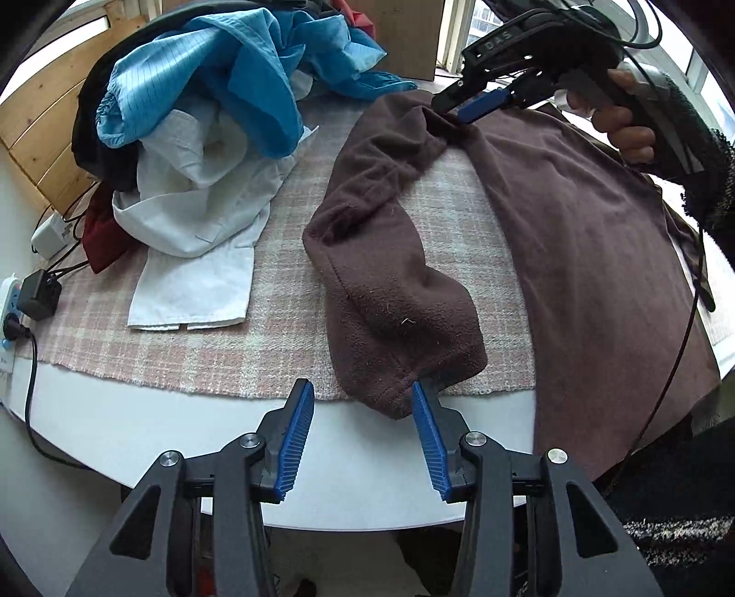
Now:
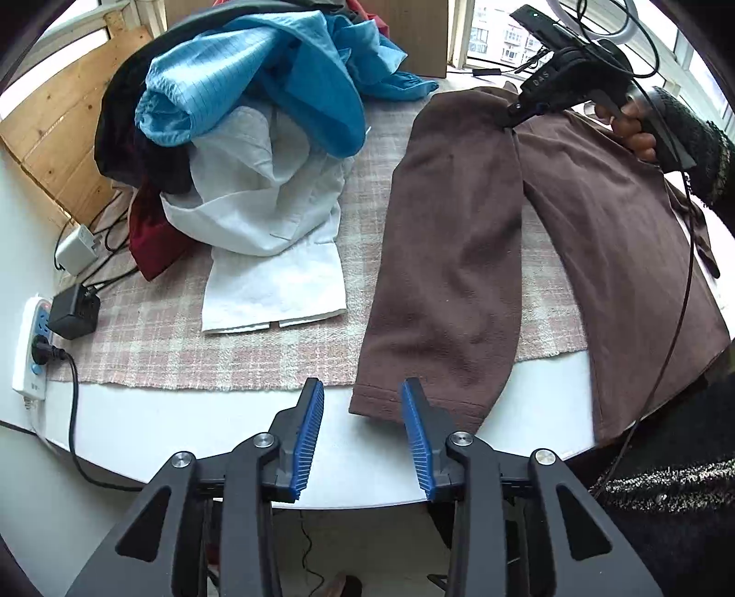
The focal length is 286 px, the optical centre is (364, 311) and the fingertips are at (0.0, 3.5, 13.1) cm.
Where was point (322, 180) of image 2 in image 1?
[255, 181]
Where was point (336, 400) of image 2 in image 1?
[226, 411]
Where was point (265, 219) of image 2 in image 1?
[194, 220]
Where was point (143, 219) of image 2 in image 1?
[99, 214]
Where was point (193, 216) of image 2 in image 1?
[125, 216]
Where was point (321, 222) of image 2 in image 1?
[246, 225]
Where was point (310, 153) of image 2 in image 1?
[247, 154]
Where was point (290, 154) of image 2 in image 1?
[227, 154]
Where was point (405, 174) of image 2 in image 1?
[339, 178]
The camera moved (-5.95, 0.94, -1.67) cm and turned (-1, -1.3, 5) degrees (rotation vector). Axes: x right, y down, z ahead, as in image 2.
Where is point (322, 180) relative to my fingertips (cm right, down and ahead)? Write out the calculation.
Match in image 1: (255, 181)
Lens distortion: too large to triangulate
Depth ≈ 22.0 cm
Right of the camera ≈ -3.6 cm
Down from the camera ≈ -11.1 cm
Offset = (right, down, depth) − fingertips = (-3.6, -11.1, 22.0) − (0.0, 3.5, 13.1) = (-3.6, -14.6, 8.9) cm
Between the fingers? no
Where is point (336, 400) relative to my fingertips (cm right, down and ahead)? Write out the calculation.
Match in image 1: (226, 411)
Lens distortion: too large to triangulate
Depth ≈ 17.4 cm
Right of the camera ≈ -1.8 cm
Down from the camera ≈ 5.6 cm
Offset = (right, down, depth) − fingertips = (-1.8, 5.6, 17.4) − (0.0, 3.5, 13.1) = (-1.8, 2.1, 4.3) cm
Between the fingers? no
